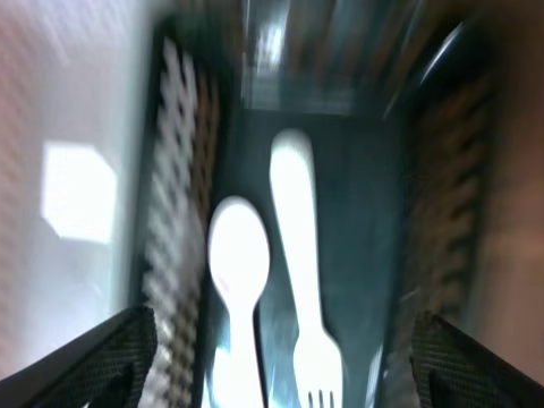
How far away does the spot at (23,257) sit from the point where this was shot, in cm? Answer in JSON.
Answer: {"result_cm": 23.8}
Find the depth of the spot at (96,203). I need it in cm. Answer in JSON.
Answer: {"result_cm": 24.6}
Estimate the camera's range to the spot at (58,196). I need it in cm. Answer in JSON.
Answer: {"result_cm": 24.3}
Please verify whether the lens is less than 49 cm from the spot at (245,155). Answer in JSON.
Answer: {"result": true}
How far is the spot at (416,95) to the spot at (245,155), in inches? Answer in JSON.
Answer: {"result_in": 4.3}
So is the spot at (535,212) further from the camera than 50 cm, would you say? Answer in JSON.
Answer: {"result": false}
